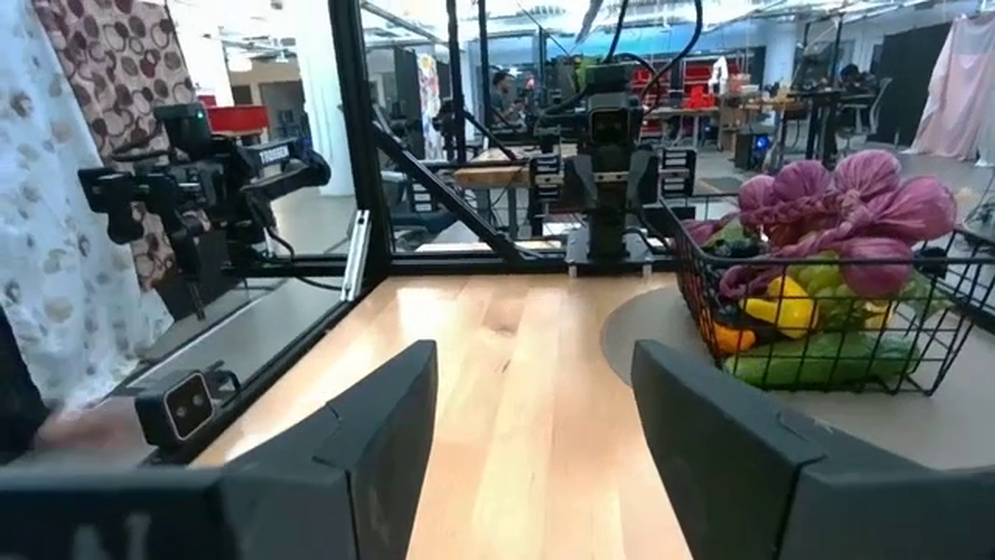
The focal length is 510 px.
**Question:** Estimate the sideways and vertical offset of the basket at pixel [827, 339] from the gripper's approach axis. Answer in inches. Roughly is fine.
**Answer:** 10 in to the right, 5 in down

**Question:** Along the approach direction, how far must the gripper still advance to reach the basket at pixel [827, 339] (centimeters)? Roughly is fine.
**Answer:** 27 cm

